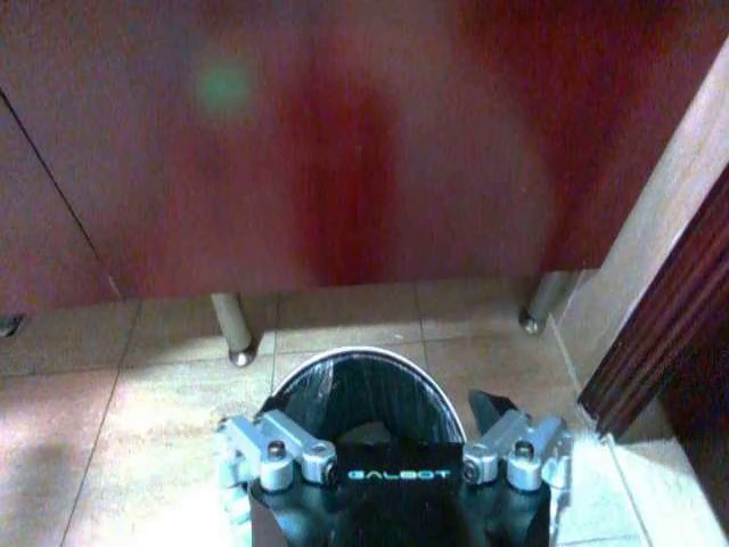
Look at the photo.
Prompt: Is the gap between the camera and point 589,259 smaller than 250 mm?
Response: no

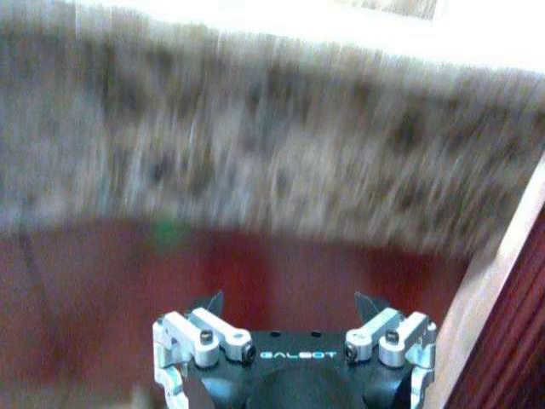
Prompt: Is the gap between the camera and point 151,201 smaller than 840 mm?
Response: yes

